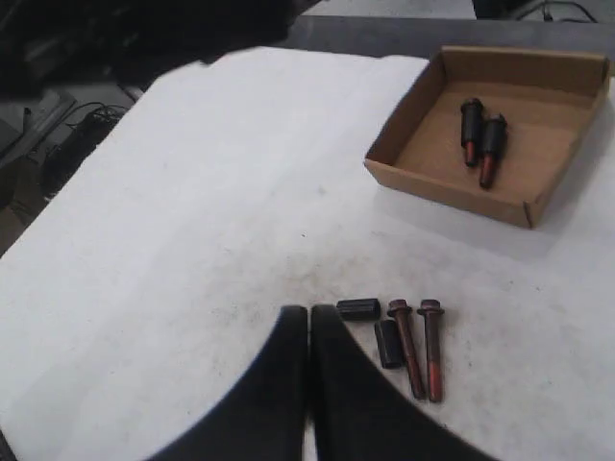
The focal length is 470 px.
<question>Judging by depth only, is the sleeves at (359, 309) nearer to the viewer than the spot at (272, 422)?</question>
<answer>no</answer>
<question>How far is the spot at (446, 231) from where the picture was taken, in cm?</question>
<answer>about 41.0 centimetres</answer>
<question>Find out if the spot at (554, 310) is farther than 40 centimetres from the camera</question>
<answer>no</answer>
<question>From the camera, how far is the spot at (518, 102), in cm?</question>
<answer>about 44.7 centimetres</answer>
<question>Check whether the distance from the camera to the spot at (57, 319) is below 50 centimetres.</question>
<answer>no</answer>
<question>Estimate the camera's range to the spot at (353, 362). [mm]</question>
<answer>about 88 millimetres</answer>
